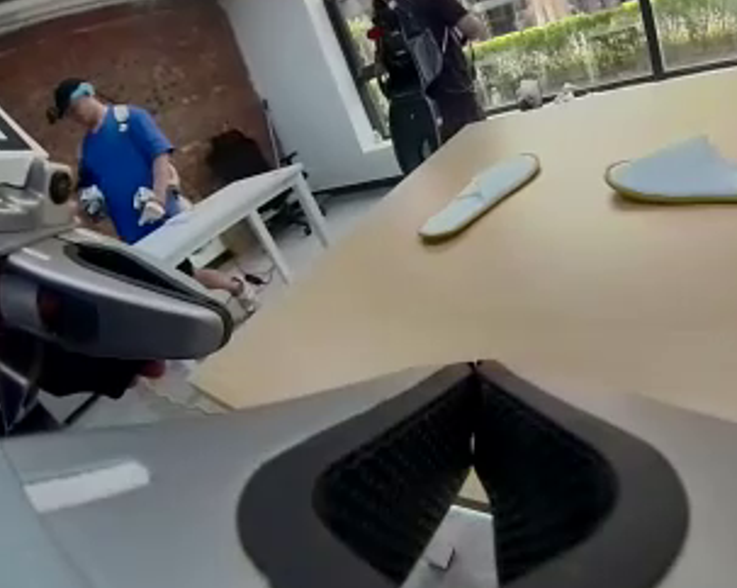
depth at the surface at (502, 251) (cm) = 41.4
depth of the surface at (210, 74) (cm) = 316.1
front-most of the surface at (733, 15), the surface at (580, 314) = surface at (580, 314)
